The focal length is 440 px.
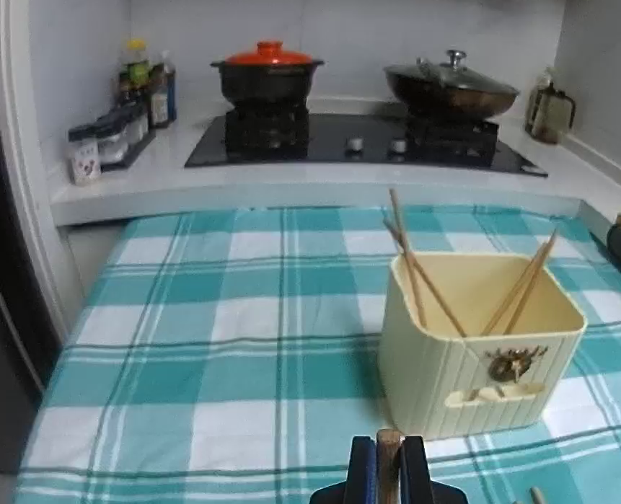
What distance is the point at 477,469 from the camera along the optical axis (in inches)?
13.35

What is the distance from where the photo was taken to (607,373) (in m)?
0.44

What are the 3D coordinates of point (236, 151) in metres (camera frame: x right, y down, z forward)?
(-0.152, -0.207, 0.888)

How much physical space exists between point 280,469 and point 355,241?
411 mm

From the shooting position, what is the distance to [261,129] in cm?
94.8

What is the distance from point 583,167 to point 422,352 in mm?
963

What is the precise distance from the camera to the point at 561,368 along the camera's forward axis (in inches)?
13.25

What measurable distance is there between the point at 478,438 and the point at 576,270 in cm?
42.0

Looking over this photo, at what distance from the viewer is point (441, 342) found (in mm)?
310

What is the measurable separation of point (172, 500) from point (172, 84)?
1.10 metres

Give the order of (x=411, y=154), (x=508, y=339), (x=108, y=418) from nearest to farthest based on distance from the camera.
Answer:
1. (x=508, y=339)
2. (x=108, y=418)
3. (x=411, y=154)

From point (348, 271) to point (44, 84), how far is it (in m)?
0.64

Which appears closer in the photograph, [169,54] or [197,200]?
[197,200]

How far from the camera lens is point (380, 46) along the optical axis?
118.4 cm

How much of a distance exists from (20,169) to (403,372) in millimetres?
683

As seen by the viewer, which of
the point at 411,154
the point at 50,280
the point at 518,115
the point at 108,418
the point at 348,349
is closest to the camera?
the point at 108,418

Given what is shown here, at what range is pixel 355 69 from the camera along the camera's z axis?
1.22 meters

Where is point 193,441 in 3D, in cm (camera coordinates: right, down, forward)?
(-11.1, 16.6, 37.0)

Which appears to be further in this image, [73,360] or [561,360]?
[73,360]

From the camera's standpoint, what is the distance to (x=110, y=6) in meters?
0.91

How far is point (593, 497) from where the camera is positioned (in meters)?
0.30

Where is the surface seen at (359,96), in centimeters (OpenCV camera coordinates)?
(12.9, -46.5, 126.1)

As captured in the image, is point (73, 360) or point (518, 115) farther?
point (518, 115)
